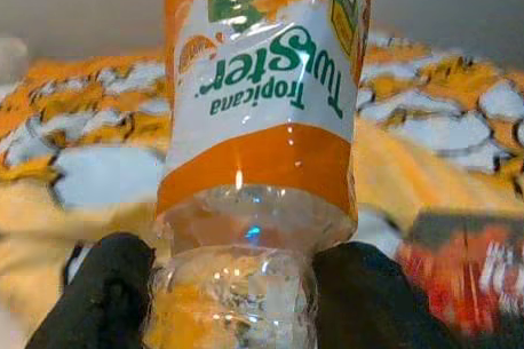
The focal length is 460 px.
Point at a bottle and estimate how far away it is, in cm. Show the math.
Pixel: (266, 37)
Endpoints: (158, 214), (354, 226)
Span in pixels = sqrt((354 - 158)^2 + (226 - 214)^2) = 196 px
True span ≈ 4.1 cm
Distance from the camera = focal length * true span / span in pixels = 460 * 4.1 / 196 = 9.6 cm
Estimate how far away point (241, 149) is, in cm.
9.2
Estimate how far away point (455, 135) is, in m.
0.510
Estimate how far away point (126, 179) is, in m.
0.398
